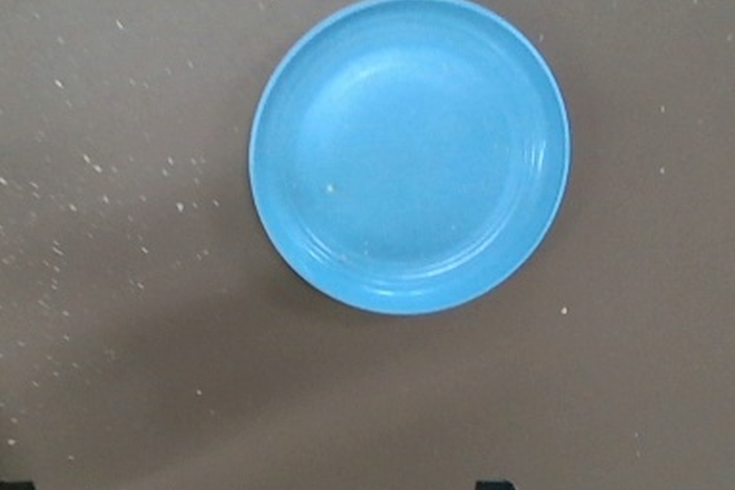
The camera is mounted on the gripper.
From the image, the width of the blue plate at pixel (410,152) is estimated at 196 millimeters.
